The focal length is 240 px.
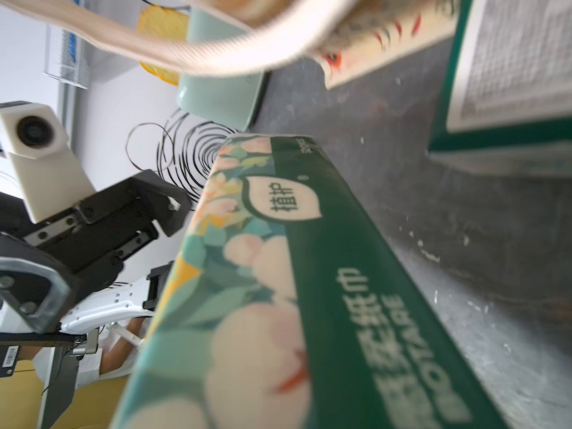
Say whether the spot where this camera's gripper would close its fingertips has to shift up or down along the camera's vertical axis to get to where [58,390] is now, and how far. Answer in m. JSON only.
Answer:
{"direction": "down", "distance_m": 0.493}

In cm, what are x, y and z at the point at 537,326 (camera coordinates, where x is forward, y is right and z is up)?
(12.3, 12.1, -5.0)

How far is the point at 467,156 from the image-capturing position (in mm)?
112

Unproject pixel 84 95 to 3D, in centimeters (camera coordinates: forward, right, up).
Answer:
(53.9, -47.7, 26.2)

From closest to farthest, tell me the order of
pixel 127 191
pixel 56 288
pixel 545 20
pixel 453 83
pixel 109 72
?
pixel 545 20, pixel 453 83, pixel 56 288, pixel 127 191, pixel 109 72

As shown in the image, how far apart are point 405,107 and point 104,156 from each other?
2.245 feet

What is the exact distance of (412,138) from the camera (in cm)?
19.5

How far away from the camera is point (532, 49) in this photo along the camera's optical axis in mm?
90

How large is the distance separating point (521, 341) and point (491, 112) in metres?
0.11

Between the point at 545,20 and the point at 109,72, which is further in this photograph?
the point at 109,72

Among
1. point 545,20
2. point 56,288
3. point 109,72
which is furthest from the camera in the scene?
point 109,72

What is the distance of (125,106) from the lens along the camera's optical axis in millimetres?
582

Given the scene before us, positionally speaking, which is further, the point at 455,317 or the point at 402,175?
the point at 402,175

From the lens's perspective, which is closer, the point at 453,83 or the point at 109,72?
the point at 453,83

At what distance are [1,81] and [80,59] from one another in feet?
0.64

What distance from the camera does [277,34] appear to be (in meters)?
0.11

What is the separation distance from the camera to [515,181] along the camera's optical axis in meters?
0.14

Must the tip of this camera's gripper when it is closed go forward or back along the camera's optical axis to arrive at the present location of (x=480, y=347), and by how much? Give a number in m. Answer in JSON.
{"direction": "forward", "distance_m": 0.045}

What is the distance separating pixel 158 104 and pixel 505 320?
0.73 meters

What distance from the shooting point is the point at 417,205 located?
0.603 ft

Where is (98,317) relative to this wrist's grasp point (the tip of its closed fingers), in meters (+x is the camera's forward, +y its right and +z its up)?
(0.302, -0.320, -0.115)

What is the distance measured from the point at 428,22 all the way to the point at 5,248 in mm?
328

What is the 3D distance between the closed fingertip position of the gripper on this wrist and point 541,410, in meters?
0.13

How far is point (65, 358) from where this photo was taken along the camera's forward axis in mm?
751

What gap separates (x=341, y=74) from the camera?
275 mm

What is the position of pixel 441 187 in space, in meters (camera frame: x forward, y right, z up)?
(0.171, 0.106, 0.017)

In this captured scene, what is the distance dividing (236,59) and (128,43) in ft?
0.21
